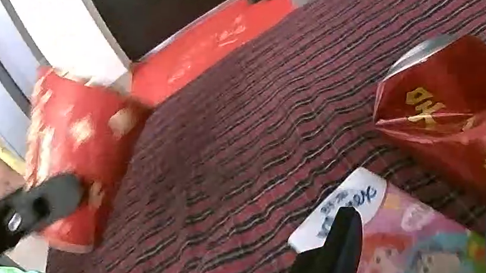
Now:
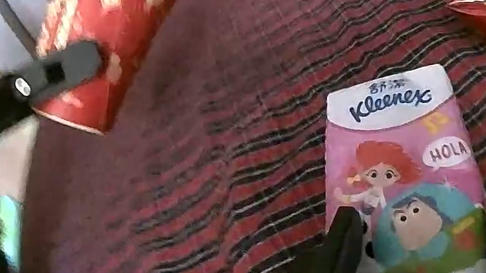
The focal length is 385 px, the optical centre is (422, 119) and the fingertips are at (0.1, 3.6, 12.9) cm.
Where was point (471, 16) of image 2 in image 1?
[392, 135]
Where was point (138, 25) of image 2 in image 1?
[111, 153]
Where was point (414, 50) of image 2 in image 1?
[353, 166]
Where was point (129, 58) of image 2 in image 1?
[109, 183]
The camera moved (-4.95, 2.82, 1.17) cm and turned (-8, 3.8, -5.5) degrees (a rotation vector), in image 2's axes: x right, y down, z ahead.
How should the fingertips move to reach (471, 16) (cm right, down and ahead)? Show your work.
In image 1: (392, 135)
Lens distortion: small
Without the rotation = (392, 135) rotated by (8, -3.8, 5.5) degrees = (367, 77)
Shift in x = 367 − 471 = -104 px
Pixels from centre = 367 − 422 = -55 px
Depth = (focal length × move right − pixels from centre × move ahead) ÷ shift = (385 × (-4.95) − (-55) × 1.17) ÷ (-104) = (-1905.75 − (-64.35)) ÷ (-104) = -1841.4 ÷ (-104) = 17.7 cm
Right of the camera = (x − centre x) × depth ÷ focal length = (471 − 422) × 17.7 ÷ 385 = 2.3 cm
Down from the camera = (y − centre y) × depth ÷ focal length = (16 − 119) × 17.7 ÷ 385 = -4.7 cm
Offset = (right, down, depth) − fingertips = (2.3, -4.7, 17.7) − (0.1, 3.6, 12.9) = (2.2, -8.3, 4.8) cm
If I closed now, would that point be between the fingertips? no
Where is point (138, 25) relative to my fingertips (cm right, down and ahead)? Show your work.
In image 1: (111, 153)
Lens distortion: too large to triangulate
Depth by eye ≈ 13.5 cm
Right of the camera ≈ -12.9 cm
Down from the camera ≈ -4.2 cm
Offset = (right, down, depth) − fingertips = (-12.9, -4.2, 13.5) − (0.1, 3.6, 12.9) = (-13.0, -7.8, 0.6) cm
If I closed now, would that point be between the fingertips? no
